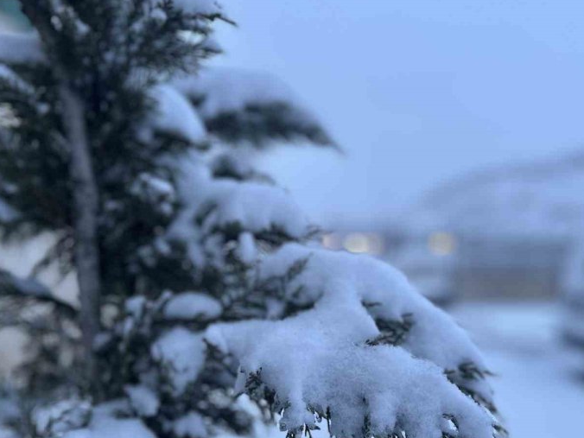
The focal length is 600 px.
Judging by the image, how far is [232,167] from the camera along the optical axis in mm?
2654

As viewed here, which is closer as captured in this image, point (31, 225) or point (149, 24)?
point (149, 24)

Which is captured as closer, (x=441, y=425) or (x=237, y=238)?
(x=441, y=425)

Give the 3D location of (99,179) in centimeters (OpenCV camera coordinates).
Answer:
(-70, -14, 221)

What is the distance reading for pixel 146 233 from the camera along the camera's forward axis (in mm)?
2262

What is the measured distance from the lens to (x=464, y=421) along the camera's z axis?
3.81 feet

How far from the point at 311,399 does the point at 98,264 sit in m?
1.26

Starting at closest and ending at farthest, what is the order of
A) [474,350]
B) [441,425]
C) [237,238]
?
[441,425], [474,350], [237,238]

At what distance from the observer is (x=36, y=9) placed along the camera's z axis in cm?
190

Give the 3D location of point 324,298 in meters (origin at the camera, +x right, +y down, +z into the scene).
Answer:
(0.09, 0.21, 1.62)

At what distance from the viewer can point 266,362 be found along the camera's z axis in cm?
128

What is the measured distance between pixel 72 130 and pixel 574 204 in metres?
49.0

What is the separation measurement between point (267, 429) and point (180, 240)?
0.76m

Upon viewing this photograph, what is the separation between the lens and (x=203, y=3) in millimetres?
1694

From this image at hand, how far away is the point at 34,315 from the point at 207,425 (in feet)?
2.93

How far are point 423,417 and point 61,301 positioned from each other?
162 centimetres

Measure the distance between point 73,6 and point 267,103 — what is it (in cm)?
82

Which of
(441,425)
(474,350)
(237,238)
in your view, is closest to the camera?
(441,425)

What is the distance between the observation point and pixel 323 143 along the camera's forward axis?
2.59 m

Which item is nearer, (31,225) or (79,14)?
(79,14)

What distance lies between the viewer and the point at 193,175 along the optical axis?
228 centimetres

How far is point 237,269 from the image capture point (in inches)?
80.9

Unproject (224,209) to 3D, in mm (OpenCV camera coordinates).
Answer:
(-225, -31, 2013)
